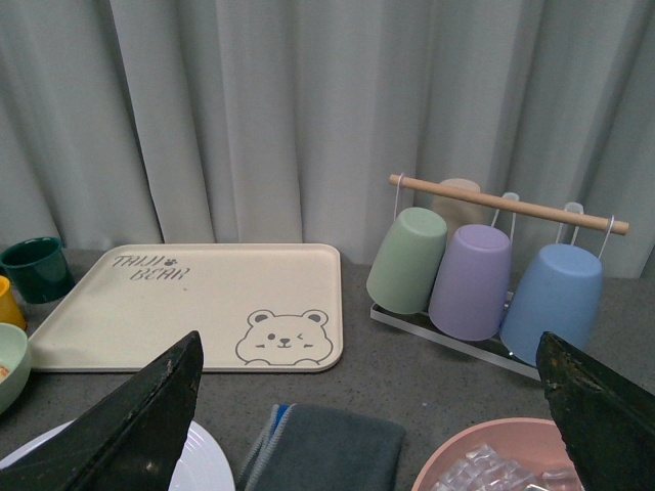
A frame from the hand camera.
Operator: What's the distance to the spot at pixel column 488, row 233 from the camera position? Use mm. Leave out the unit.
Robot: 407
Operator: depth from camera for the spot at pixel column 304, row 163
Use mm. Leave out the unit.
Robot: 600
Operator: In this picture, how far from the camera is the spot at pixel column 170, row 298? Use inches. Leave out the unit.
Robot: 22.8
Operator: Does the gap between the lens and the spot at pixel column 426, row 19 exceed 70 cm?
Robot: no
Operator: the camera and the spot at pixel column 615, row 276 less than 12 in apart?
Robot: no
